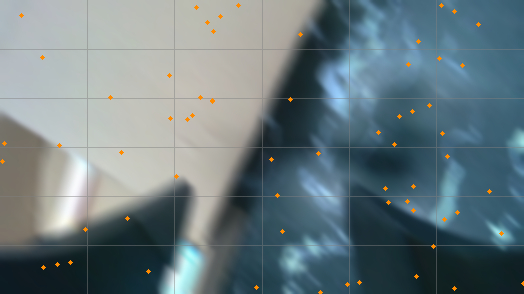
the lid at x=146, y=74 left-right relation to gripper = left
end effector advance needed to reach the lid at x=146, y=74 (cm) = 10
